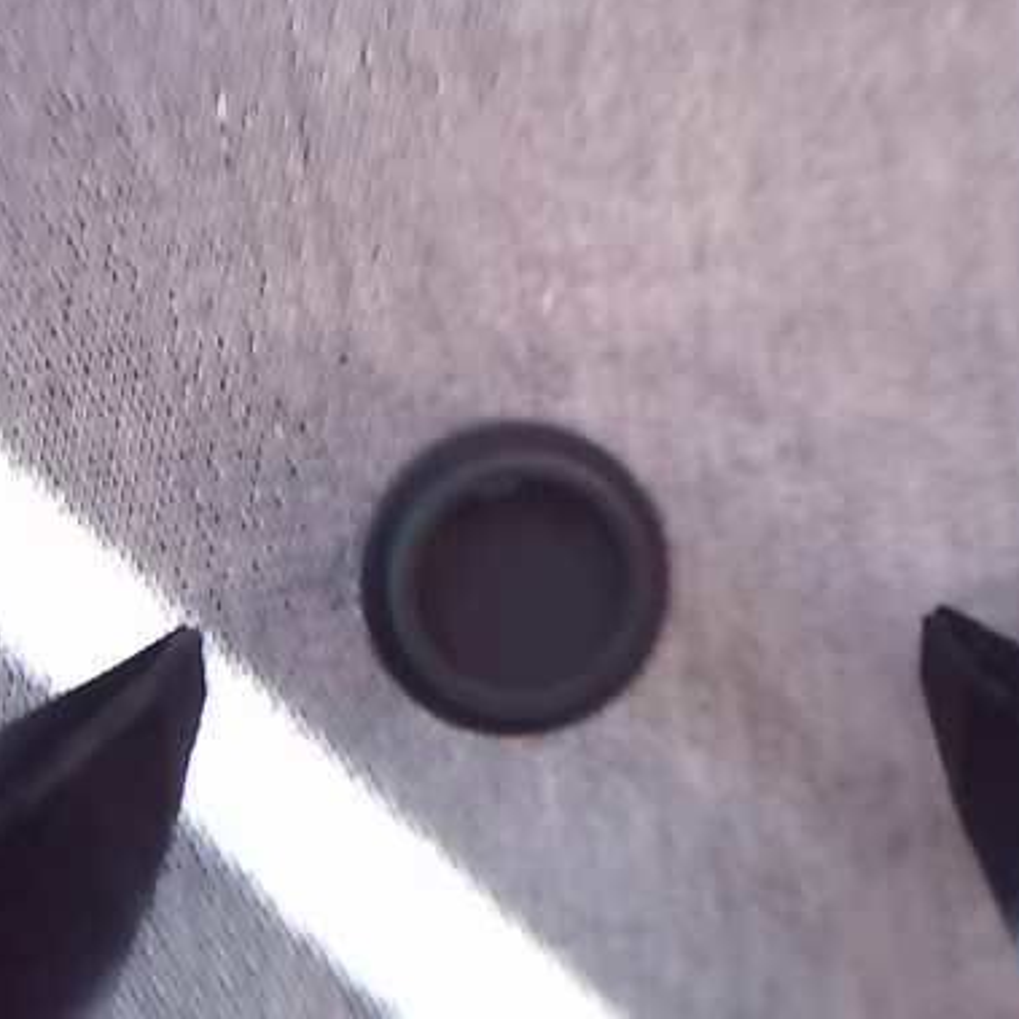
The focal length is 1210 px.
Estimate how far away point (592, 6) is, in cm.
17.6
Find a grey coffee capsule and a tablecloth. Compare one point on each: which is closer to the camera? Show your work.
Grey coffee capsule: pixel (517, 579), depth ≈ 13.9 cm
Tablecloth: pixel (716, 135), depth ≈ 17.9 cm
Comparison: 13.9 < 17.9
Closer: grey coffee capsule
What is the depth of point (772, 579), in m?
0.183
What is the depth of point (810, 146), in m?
0.181
